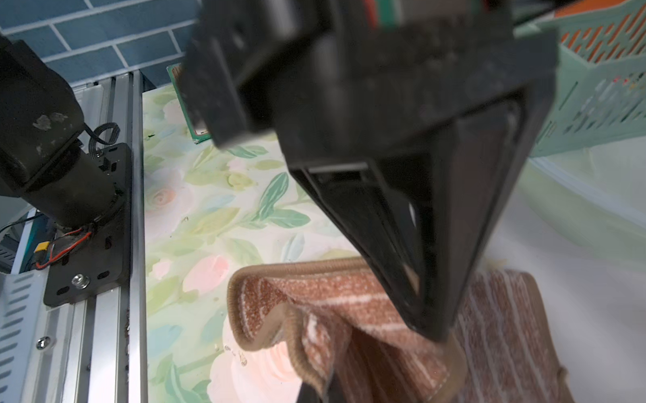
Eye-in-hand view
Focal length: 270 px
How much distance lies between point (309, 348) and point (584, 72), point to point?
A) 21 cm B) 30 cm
B
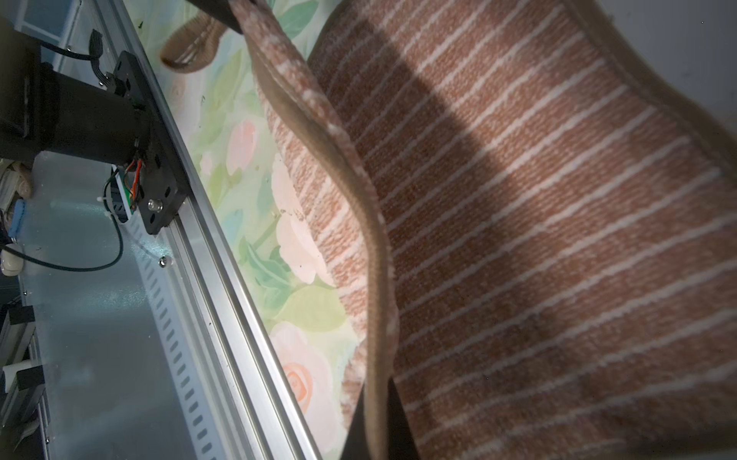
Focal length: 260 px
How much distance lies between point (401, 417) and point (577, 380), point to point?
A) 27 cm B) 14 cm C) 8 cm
C
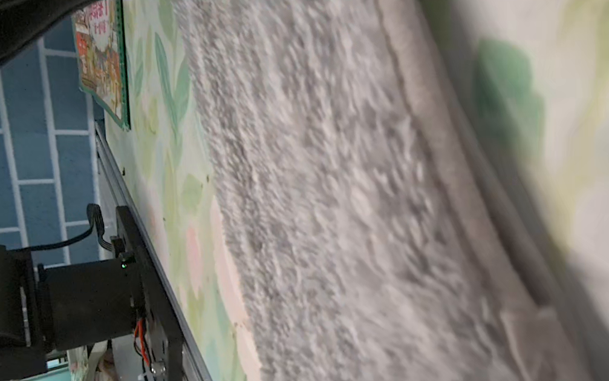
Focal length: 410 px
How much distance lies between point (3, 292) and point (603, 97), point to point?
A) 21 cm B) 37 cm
B
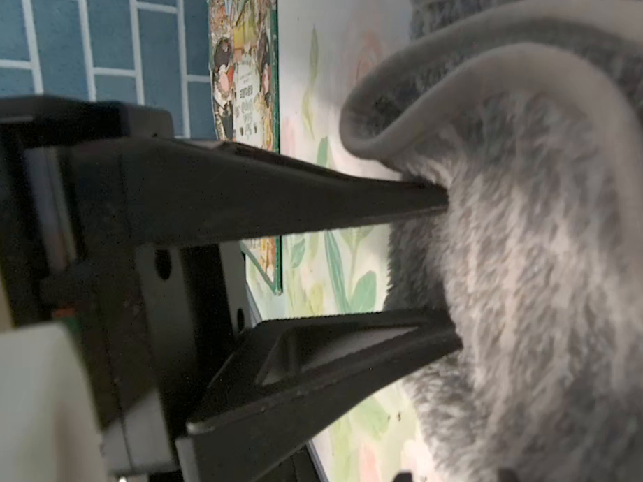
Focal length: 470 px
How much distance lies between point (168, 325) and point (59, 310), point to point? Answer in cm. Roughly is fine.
2 cm
